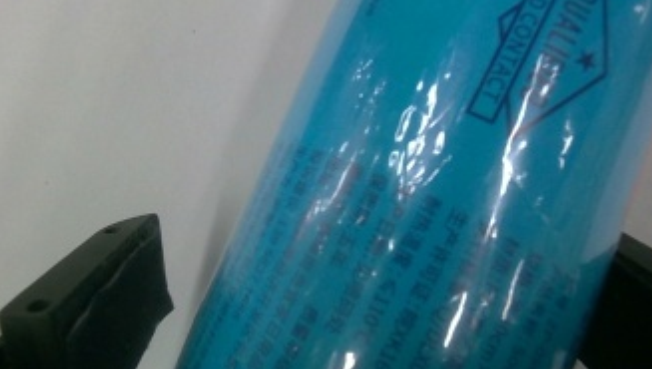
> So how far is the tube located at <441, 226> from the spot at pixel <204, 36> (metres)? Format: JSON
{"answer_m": 0.099}
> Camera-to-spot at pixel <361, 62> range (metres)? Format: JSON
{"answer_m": 0.061}
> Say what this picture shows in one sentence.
It is a close-up of a glossy blue package with dark printed writing, with black gripper fingers on either side of it.
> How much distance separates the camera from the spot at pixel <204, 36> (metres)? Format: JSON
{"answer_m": 0.124}
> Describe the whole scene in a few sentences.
A shiny blue object in a clear plastic wrapping lies at an angle against a plain pale grey surface. Dark printed text, much of it in Chinese characters, covers it, and light reflects off the wrapping. Black gripper fingers show at the lower left and right edges.
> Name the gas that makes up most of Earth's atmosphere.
Nitrogen makes up most of Earth's atmosphere.
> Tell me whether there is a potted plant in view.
No, there is no potted plant in view.
